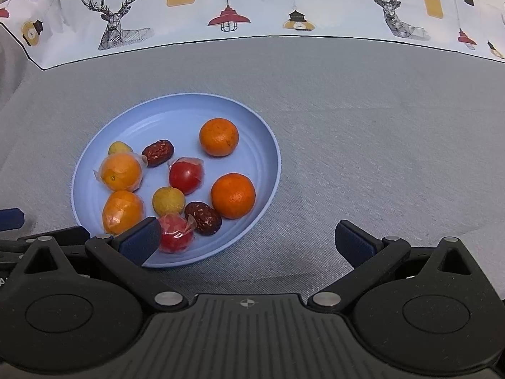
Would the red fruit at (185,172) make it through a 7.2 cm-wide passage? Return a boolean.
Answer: True
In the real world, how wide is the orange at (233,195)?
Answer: Around 3.6 cm
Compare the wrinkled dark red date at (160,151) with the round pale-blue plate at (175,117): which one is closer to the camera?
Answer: The wrinkled dark red date
